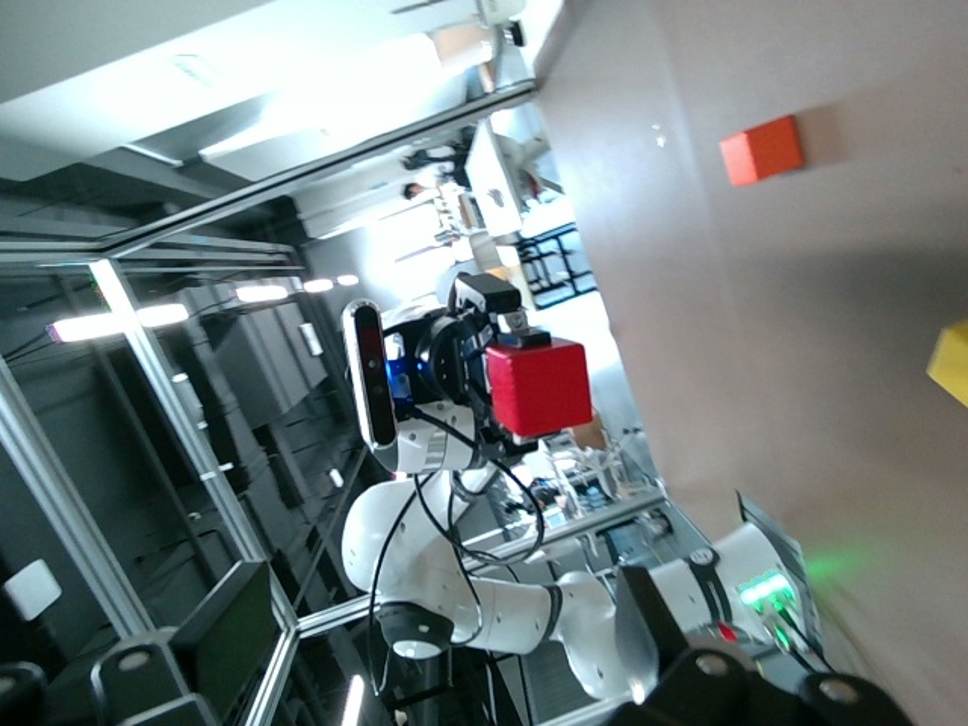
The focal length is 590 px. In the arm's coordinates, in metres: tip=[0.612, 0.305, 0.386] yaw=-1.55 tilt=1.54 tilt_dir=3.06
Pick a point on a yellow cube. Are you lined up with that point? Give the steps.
Yellow cube: pixel (943, 359)
Where the gripper would land if lowered vertically: right of the picture
Error right in the picture: about 0.065 m (measured parallel to the ground, though from here the point appears left of the landing spot)
Error up in the picture: about -0.248 m
Picture right, in the arm's axes = (cos(yaw), sin(yaw)) = (cos(-1.55), sin(-1.55)) = (0.021, -1.000)
Picture up, in the arm's axes = (-sin(yaw), cos(yaw)) = (1.000, 0.021)
Move = error right * picture right + error up * picture up = 0.065 * (0.021, -1.000) + (-0.248) * (1.000, 0.021) = (-0.247, -0.070) m
Target = tip + move = (0.612, 0.305) + (-0.247, -0.070) = (0.365, 0.235) m
Distance to move = sqrt((-0.247)^2 + (-0.070)^2) = 0.257 m
Lined up (within 0.02 m)? 0.257 >= 0.02, so no
